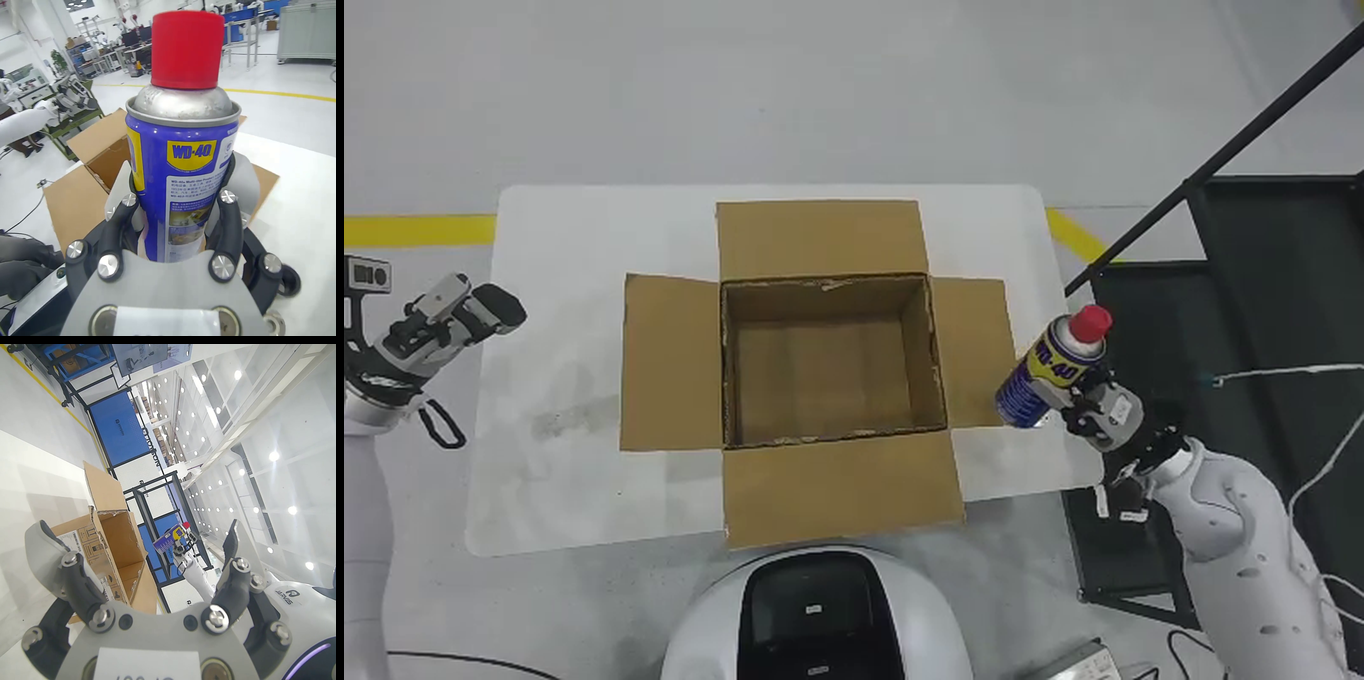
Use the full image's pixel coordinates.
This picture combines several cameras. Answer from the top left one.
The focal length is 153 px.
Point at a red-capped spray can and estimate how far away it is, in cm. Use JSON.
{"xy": [183, 133], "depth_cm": 6.5}
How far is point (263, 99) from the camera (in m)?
1.942
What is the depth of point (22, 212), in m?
1.425
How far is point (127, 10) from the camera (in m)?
5.167
